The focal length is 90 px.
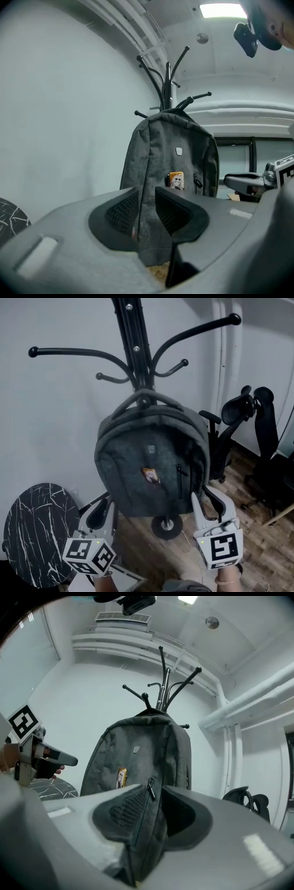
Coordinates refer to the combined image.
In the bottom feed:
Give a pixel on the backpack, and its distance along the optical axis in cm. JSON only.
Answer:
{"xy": [136, 762], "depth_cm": 22.1}

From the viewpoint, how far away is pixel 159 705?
1.115 feet

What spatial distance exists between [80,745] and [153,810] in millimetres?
1096

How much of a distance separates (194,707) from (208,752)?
0.828m

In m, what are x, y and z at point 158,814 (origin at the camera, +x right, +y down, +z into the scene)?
(0.020, 0.138, 0.139)

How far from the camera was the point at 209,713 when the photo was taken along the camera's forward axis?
56.77 inches

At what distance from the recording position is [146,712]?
279 millimetres

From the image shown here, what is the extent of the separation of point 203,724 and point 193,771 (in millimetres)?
777

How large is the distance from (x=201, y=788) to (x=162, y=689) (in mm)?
1426

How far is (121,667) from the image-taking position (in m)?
1.236

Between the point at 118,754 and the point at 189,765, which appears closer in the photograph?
the point at 189,765

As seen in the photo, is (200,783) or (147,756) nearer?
(147,756)

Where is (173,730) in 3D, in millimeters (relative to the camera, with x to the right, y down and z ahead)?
(51, -24, 163)

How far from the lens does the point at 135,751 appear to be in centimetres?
24.1

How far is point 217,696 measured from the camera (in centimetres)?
117.6

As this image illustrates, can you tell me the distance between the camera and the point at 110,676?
3.799 ft

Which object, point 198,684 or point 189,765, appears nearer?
point 189,765

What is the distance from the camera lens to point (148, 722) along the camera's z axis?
24.2 cm
